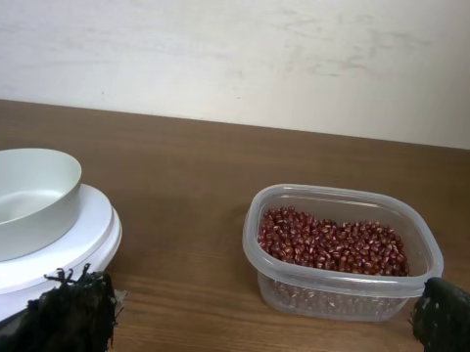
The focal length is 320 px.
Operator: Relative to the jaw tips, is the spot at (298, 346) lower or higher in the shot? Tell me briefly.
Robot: The spot at (298, 346) is lower in the shot.
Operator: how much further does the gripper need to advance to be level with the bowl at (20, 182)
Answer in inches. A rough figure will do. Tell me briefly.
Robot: The axial distance from the jaws to the bowl at (20, 182) is 8 in.
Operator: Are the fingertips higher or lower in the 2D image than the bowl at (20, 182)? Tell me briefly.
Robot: The fingertips are lower in the 2D image.
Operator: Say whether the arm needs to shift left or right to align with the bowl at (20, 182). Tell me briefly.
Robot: Relative to my fingers, the bowl at (20, 182) is on my left.
